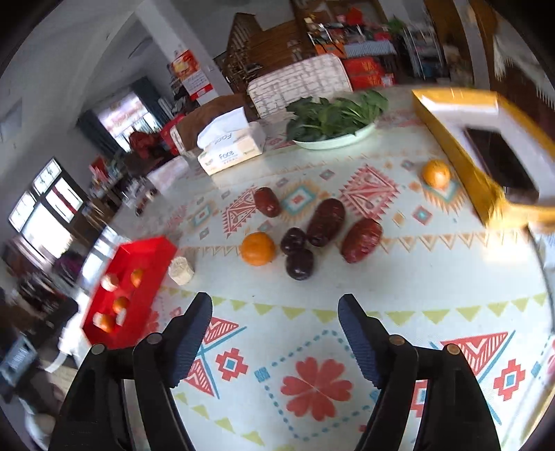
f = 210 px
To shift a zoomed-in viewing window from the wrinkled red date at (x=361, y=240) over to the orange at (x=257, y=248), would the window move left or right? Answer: Left.
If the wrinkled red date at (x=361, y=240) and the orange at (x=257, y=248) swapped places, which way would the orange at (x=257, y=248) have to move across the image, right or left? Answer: Right.
